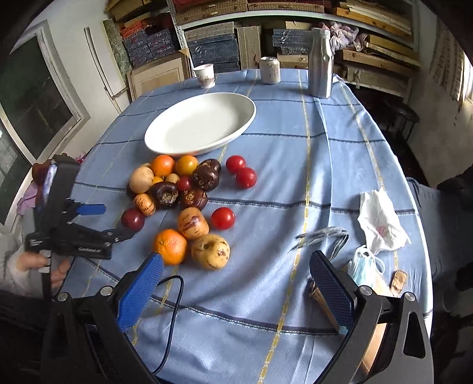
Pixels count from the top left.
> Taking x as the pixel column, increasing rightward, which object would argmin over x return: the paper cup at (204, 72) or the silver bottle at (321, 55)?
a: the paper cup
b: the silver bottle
a: the paper cup
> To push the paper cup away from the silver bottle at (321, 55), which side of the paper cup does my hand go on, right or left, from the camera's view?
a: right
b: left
a: right
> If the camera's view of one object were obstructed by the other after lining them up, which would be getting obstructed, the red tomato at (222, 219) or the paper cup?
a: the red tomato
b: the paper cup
b: the paper cup
